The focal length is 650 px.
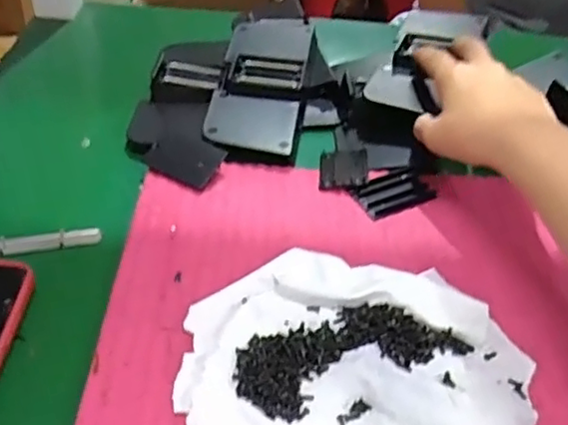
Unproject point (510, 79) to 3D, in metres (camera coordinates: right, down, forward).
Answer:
(0.153, -0.090, 0.449)

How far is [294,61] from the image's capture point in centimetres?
54.5

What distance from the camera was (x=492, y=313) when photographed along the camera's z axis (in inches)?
15.52

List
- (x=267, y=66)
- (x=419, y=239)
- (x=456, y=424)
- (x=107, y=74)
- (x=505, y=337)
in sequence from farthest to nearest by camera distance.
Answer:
1. (x=107, y=74)
2. (x=267, y=66)
3. (x=419, y=239)
4. (x=505, y=337)
5. (x=456, y=424)

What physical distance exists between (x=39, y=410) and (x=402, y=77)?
376 mm

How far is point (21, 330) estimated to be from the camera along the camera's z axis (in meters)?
0.37

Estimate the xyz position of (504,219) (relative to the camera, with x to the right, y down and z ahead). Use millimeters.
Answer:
(152, 5, 454)

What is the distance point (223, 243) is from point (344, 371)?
0.12 meters

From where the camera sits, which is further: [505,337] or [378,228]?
[378,228]

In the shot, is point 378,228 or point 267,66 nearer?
point 378,228

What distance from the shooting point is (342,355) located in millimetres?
360

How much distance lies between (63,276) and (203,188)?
115 millimetres

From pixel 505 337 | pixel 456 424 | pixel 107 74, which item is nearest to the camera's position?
pixel 456 424

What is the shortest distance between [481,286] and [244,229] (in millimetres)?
157

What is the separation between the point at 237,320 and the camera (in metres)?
0.37

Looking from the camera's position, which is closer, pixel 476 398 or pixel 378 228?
pixel 476 398

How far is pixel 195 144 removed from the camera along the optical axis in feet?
1.61

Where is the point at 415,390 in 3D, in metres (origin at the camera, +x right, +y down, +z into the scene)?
(0.071, 0.096, 0.346)

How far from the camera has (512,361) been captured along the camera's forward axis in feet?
1.21

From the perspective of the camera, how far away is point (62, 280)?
1.335ft

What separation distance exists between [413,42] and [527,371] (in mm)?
305

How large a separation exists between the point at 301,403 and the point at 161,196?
18.7 cm

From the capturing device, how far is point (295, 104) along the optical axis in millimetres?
513
